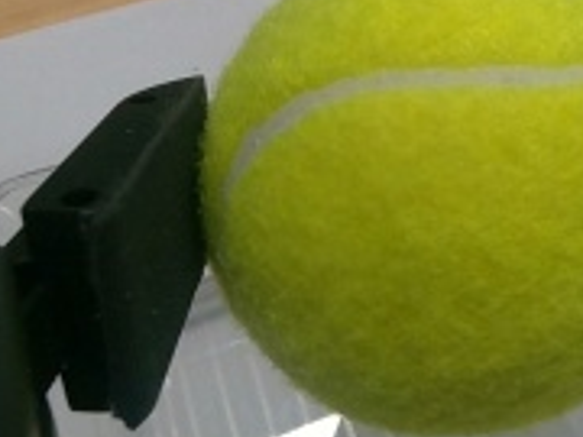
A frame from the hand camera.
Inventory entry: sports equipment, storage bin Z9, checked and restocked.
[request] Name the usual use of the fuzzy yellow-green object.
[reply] playing tennis
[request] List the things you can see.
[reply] tennis ball, black gripper finger, clear plastic item
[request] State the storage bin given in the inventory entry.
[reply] The storage bin is Z9.
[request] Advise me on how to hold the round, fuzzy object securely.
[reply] Grip it around its middle with gentle, even pressure from both sides so it doesn't roll away.
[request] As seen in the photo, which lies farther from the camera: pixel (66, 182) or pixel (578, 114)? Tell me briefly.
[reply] Pixel (66, 182) is deeper.
